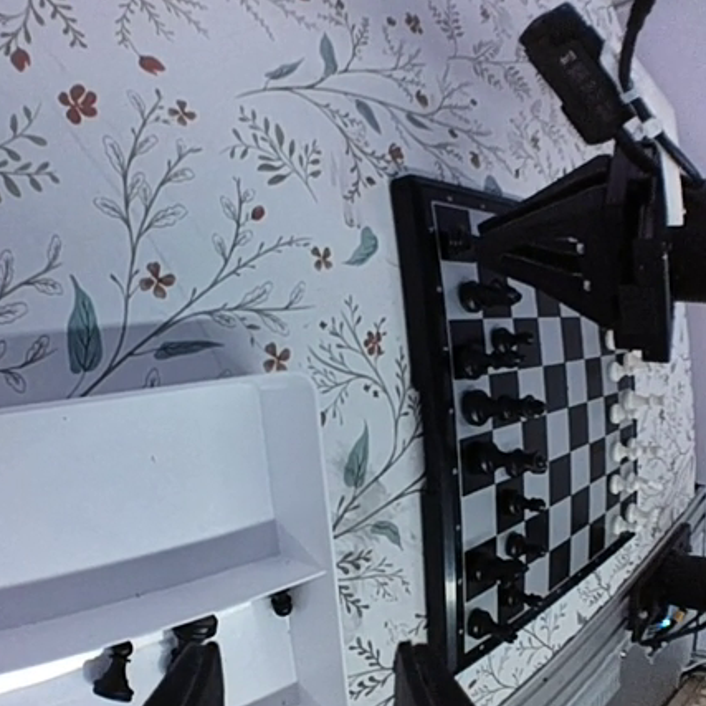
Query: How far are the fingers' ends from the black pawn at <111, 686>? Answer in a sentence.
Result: The Euclidean distance from the gripper fingertips to the black pawn at <111, 686> is 5.0 inches.
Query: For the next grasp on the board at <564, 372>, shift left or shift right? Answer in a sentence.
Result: With the gripper as reference, the board at <564, 372> sits to the right.
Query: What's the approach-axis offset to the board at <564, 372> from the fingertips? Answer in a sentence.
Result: Measured along the approach axis, the fingertips are short of the board at <564, 372> by 10.5 inches.
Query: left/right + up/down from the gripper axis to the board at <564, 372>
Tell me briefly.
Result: It's 6.9 inches right and 2.5 inches down.
